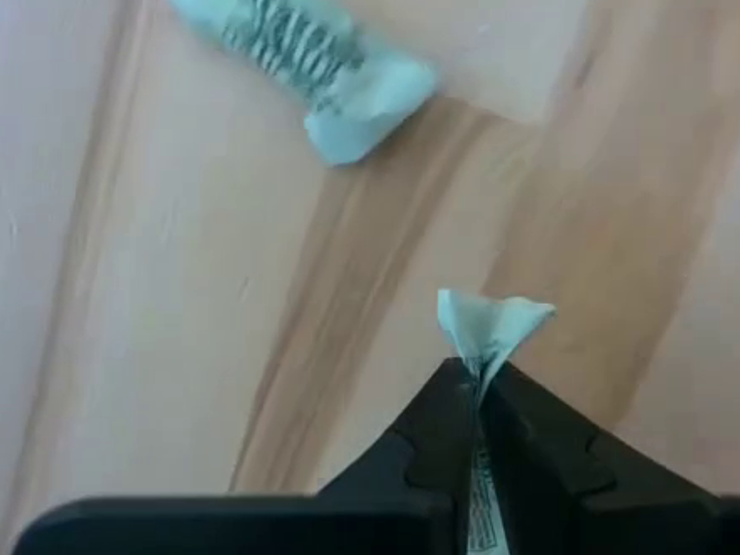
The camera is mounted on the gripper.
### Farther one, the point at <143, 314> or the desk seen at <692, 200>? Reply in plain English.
In this photo, of the point at <143, 314> and the desk seen at <692, 200>, the more distant one is the point at <143, 314>.

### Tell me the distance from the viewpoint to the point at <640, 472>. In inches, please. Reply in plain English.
From the lens, the point at <640, 472> is about 2.3 inches away.

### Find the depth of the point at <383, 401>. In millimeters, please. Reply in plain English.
The distance between the lens and the point at <383, 401> is 136 millimeters.

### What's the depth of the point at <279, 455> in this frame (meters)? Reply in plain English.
From the lens, the point at <279, 455> is about 0.143 meters away.

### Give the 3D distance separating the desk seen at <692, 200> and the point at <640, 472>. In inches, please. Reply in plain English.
From the desk seen at <692, 200> to the point at <640, 472> it is 3.3 inches.

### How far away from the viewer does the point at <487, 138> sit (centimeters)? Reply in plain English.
The distance between the lens and the point at <487, 138> is 12.3 centimeters.

